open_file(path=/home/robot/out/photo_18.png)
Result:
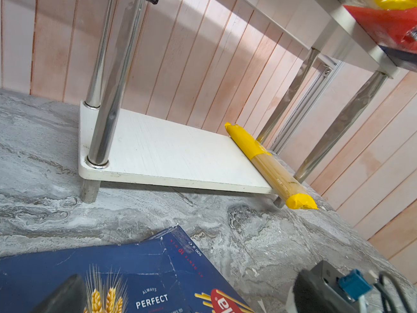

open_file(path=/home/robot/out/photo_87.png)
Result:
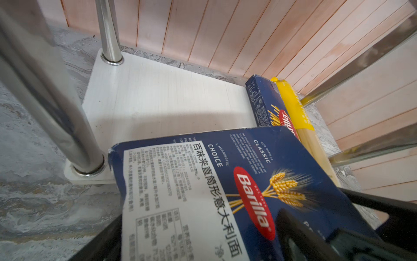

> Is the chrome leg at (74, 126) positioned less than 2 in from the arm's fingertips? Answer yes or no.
No.
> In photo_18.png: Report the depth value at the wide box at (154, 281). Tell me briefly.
7.3 in from the camera.
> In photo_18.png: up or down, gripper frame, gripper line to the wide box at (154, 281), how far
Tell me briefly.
Looks like 3.3 in down.
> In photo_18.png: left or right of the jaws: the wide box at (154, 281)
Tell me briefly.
Looks like left.
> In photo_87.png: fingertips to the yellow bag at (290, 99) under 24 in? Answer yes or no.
Yes.
